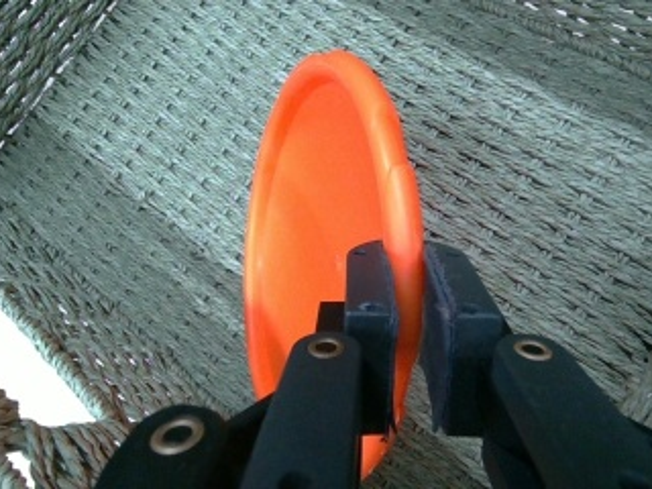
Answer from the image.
The spot at pixel column 17, row 143 appears at a camera distance of 31 cm.
The distance from the camera to the spot at pixel column 335, row 371 is 6 cm.
The direct distance between the spot at pixel column 278, row 35 and the spot at pixel column 56, row 88 works out to 16 cm.
The distance from the camera to the spot at pixel column 278, row 35 is 27 cm.
Looking through the camera, the spot at pixel column 115, row 198 is about 28 cm away.
The spot at pixel column 90, row 453 sits 14 cm from the camera.
The distance separating the spot at pixel column 115, row 198 and the spot at pixel column 17, row 143 is roughly 9 cm.
Behind the spot at pixel column 161, row 322, at a greater camera distance, sits the spot at pixel column 56, row 88, by 6 cm.
